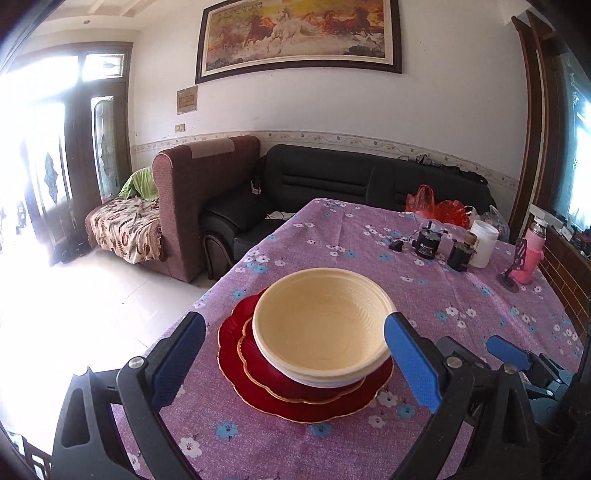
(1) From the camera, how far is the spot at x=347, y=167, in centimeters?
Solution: approx. 150.7 centimeters
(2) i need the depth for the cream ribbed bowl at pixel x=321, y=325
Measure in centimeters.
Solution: approx. 25.6 centimeters
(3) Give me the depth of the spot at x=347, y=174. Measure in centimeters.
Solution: approx. 151.2 centimeters
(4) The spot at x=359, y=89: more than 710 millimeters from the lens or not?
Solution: yes
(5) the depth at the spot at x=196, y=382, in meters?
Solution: approx. 0.216 meters
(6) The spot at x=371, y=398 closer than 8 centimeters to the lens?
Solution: no
